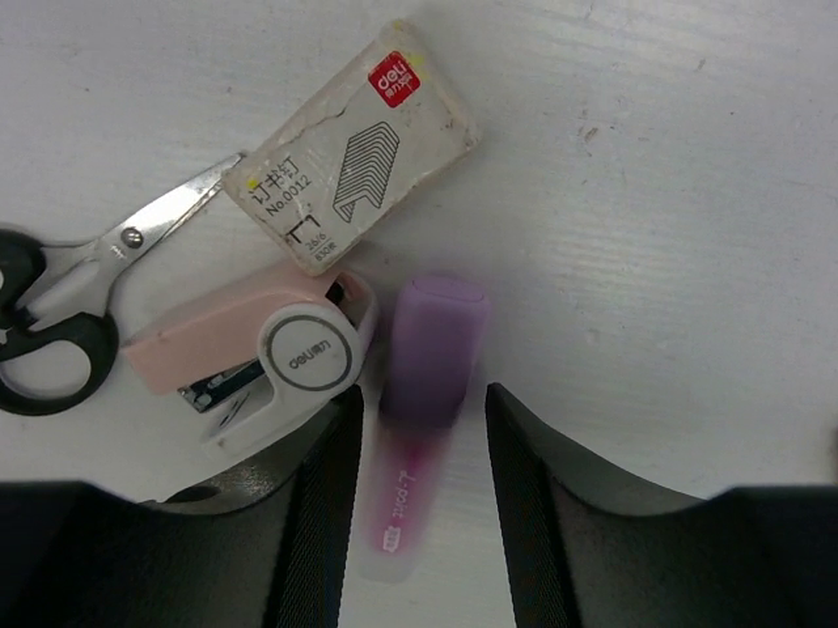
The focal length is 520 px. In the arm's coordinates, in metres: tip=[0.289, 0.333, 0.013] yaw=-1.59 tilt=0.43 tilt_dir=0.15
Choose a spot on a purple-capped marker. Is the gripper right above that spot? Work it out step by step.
Purple-capped marker: at (426, 393)
Going straight down, the gripper lands at: (424, 383)
Gap right in the image ≈ 0.001 m
Gap up in the image ≈ 0.004 m
Image right, in the arm's axes = (cos(yaw), sin(yaw)) = (cos(-1.59), sin(-1.59)) = (-0.019, -1.000)
Image up, in the arm's axes = (-sin(yaw), cos(yaw)) = (1.000, -0.019)
Move = gap right * image right + gap up * image up = 0.001 * (-0.019, -1.000) + 0.004 * (1.000, -0.019) = (0.004, -0.001) m
New position = tip + move = (0.289, 0.333) + (0.004, -0.001) = (0.293, 0.332) m
Length of the move = sqrt(0.004^2 + (-0.001)^2) = 0.004 m
Lined up (within 0.02 m)? 0.004 < 0.02, so yes
